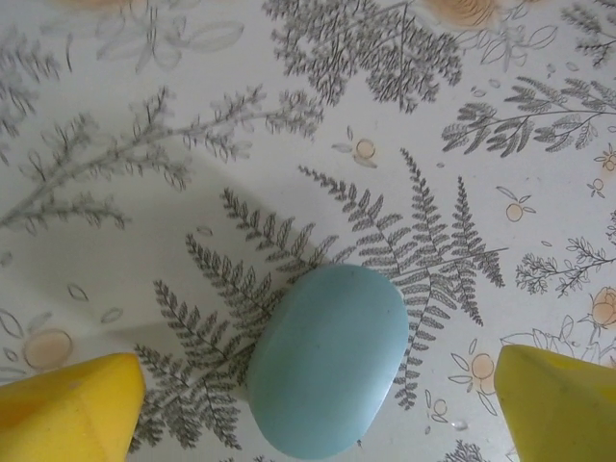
Q1. How far does the camera sit from point (36, 135)?
A1. Approximately 11.6 cm.

Q2. Give me the difference in range between point (383, 79) and point (73, 73), the first being farther.
A2. Approximately 3.0 cm.

Q3. From where this photo was taken, how far away is point (436, 308)?
A3. Approximately 14.8 cm.

Q4. the depth at point (136, 337)?
A4. Approximately 11.9 cm.

